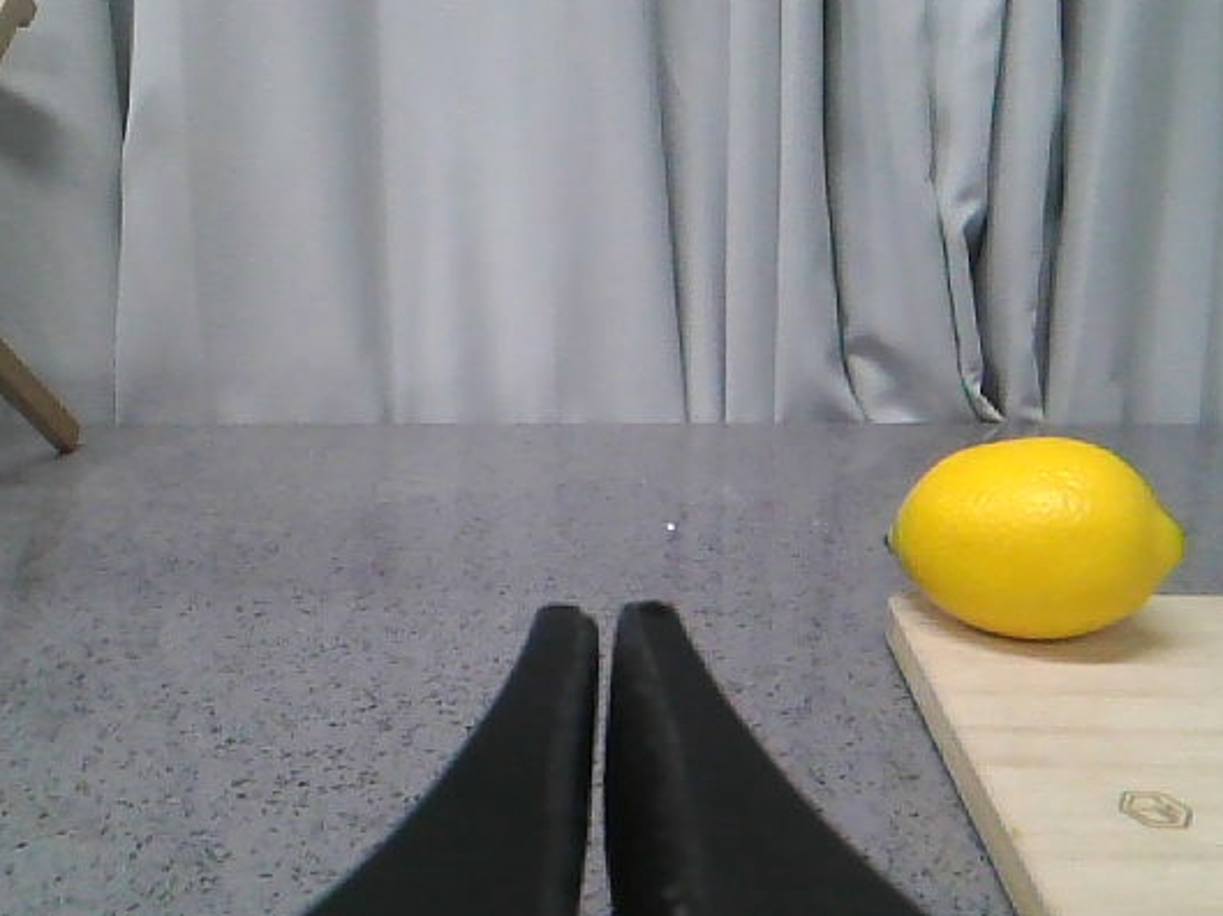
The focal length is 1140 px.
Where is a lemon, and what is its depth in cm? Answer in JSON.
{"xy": [1039, 537], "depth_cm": 36.1}
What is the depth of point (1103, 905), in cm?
25.8
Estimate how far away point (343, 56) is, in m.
0.711
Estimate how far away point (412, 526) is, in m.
0.559
